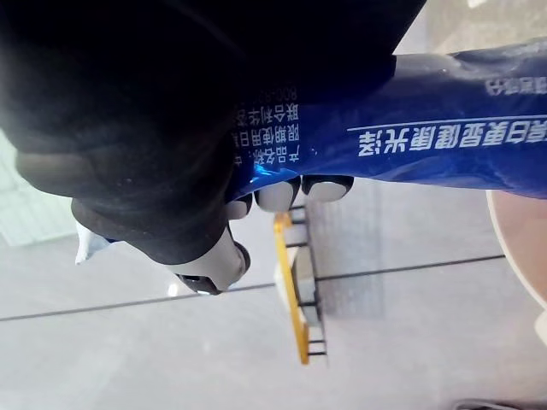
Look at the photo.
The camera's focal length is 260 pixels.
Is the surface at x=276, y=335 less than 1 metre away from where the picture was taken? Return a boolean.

true

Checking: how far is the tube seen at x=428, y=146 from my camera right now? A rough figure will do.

0.09 metres

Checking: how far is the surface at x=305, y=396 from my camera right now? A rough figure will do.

0.71 metres

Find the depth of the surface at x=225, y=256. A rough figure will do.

0.09 metres

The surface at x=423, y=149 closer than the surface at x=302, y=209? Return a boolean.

true

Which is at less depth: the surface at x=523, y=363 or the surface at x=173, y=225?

the surface at x=173, y=225

